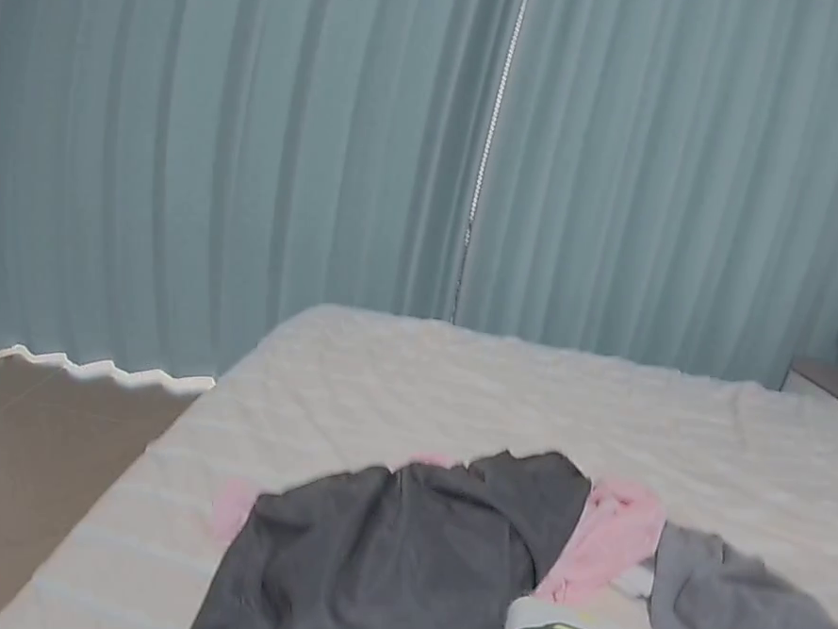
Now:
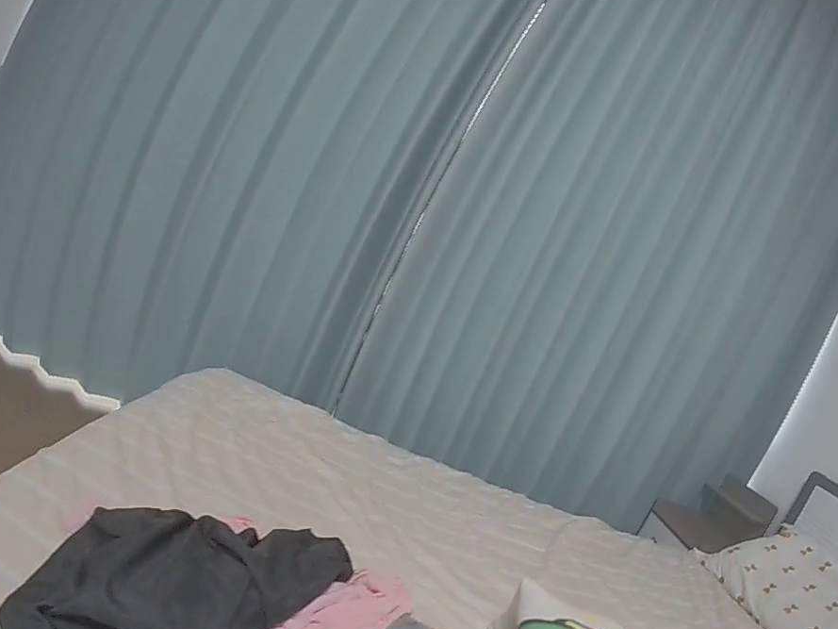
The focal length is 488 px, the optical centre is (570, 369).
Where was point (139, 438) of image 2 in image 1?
[266, 398]
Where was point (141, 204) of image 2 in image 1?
[180, 163]
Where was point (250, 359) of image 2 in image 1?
[345, 295]
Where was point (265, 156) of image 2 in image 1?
[306, 69]
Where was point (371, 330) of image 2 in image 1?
[472, 230]
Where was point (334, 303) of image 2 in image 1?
[424, 209]
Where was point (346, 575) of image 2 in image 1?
[589, 491]
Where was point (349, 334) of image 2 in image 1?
[449, 240]
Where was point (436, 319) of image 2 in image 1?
[541, 202]
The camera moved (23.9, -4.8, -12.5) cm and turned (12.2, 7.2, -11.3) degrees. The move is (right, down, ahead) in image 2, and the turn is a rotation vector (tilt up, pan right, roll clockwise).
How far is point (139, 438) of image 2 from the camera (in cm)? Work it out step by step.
Match in image 1: (266, 398)
Lens distortion: too large to triangulate
Estimated depth ≈ 70.3 cm
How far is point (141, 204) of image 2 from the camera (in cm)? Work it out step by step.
Match in image 1: (180, 163)
Lens distortion: too large to triangulate
Estimated depth ≈ 118.9 cm
